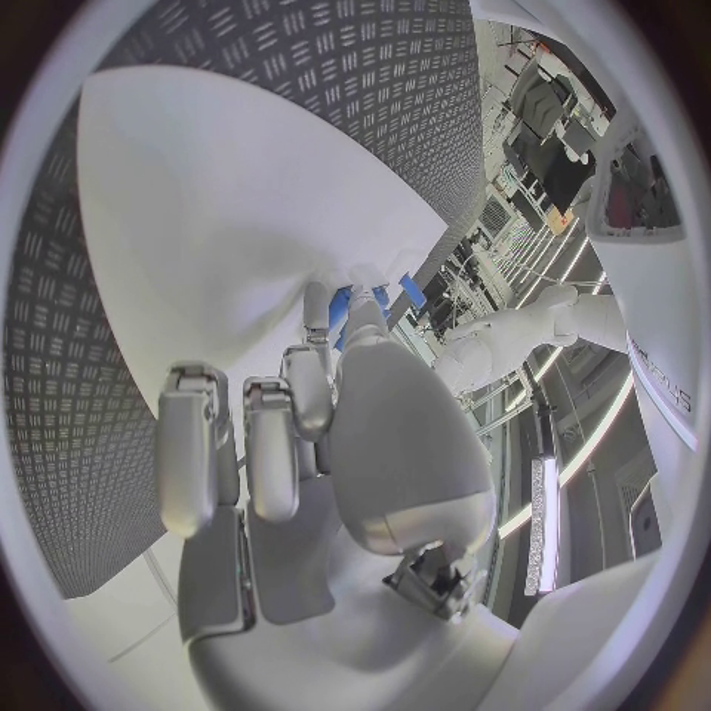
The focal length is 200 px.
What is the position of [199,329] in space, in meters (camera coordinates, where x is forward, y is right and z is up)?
(0.082, -0.074, 0.010)

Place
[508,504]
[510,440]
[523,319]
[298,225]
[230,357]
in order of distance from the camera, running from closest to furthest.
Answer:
1. [298,225]
2. [230,357]
3. [523,319]
4. [508,504]
5. [510,440]

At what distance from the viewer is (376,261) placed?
0.186m

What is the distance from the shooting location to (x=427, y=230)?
0.237 metres

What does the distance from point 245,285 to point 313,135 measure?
0.064m

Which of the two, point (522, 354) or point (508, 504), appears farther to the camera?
point (508, 504)

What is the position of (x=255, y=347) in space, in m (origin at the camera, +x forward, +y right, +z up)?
(0.133, -0.066, 0.004)

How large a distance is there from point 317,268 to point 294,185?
0.185 feet

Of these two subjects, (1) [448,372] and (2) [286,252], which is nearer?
(2) [286,252]

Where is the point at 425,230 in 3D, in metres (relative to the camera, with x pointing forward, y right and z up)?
(0.235, 0.102, 0.133)

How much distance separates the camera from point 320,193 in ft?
0.279

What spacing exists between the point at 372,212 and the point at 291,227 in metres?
0.067

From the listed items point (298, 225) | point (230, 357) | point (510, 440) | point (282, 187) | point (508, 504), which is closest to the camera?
point (282, 187)

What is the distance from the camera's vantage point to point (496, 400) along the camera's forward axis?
2.335 meters

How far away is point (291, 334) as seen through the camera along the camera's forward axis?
0.518 ft

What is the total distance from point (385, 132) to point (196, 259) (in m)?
0.110

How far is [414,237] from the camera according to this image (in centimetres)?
21.7

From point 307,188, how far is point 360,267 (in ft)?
0.320

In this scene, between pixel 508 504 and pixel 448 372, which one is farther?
pixel 508 504

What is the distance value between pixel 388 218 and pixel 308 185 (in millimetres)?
91

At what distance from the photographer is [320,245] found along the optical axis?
113 millimetres

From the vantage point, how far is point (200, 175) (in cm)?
4.2

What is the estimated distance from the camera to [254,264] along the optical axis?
8.6 cm
